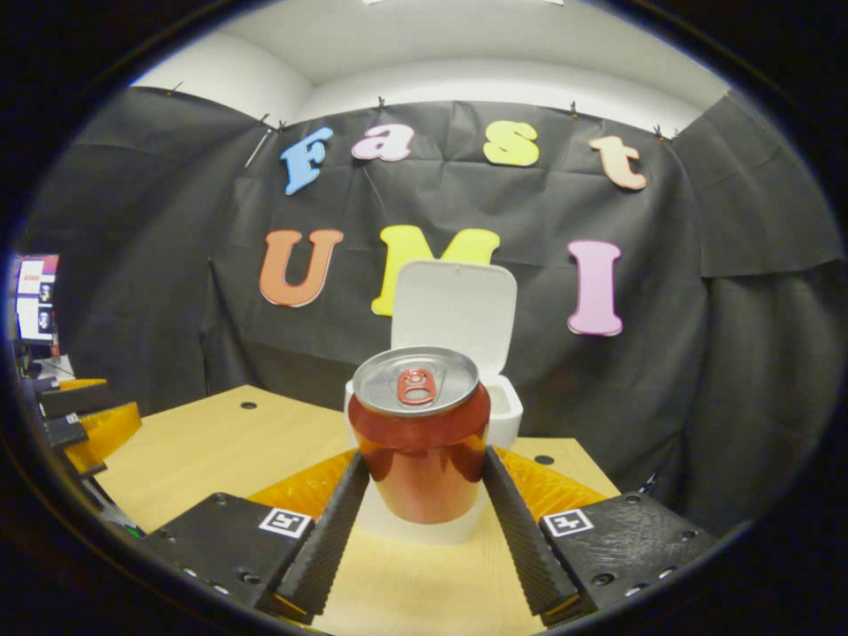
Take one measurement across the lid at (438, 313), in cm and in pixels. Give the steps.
Physical size ≈ 19.0 cm
Opposite edges: (393, 307), (512, 324)
Size in the image = √((512 − 393)² + (324 − 307)²) = 120 px
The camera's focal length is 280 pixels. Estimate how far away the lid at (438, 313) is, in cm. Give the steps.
Depth = focal length × physical size ÷ size in the image = 280 × 19.0 ÷ 120 = 44.3 cm
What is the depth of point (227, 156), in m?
0.72
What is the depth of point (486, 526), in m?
0.37
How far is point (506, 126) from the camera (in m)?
0.73
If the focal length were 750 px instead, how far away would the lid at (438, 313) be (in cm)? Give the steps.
Depth = focal length × physical size ÷ size in the image = 750 × 19.0 ÷ 120 = 118.8 cm
